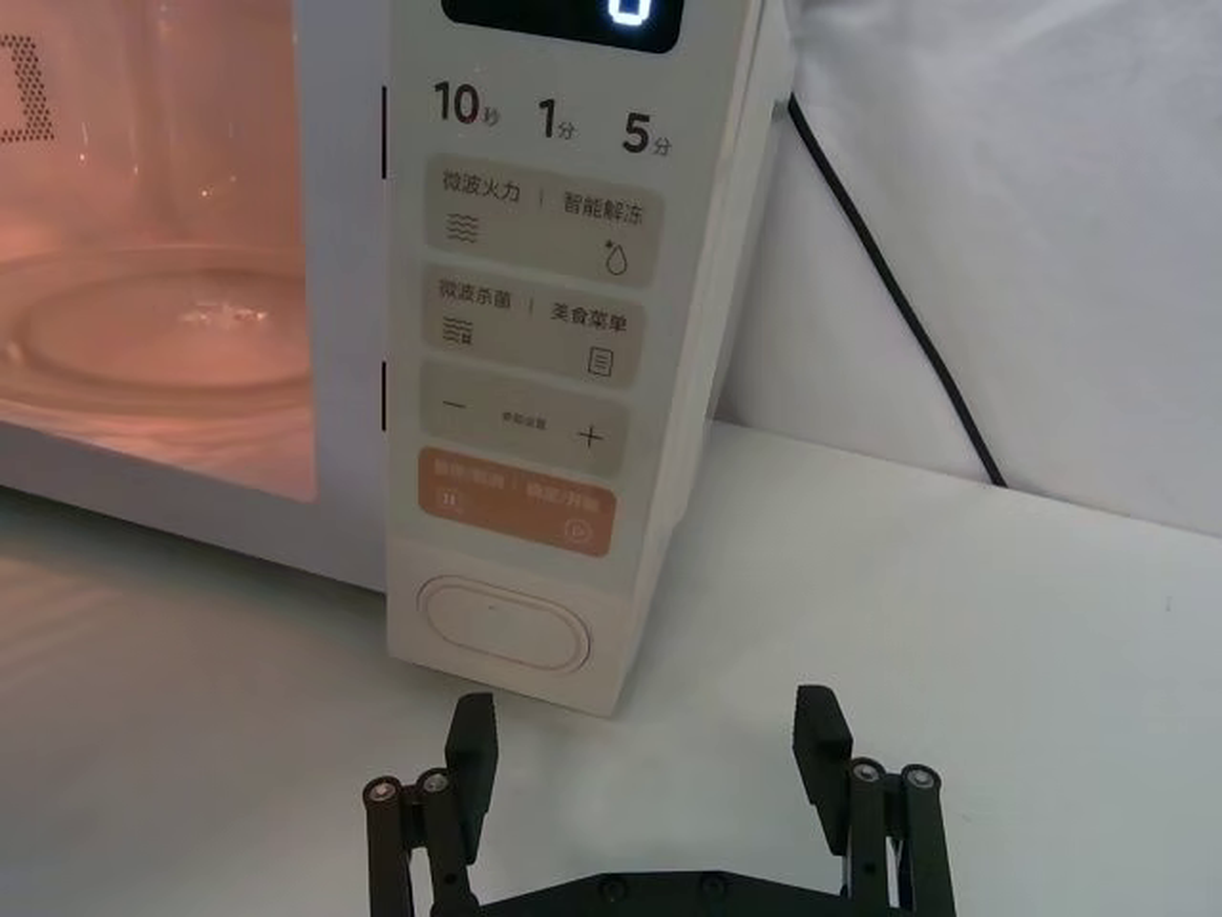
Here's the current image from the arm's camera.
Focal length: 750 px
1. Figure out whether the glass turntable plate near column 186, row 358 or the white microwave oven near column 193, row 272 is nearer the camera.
The glass turntable plate.
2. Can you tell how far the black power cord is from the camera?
425 mm.
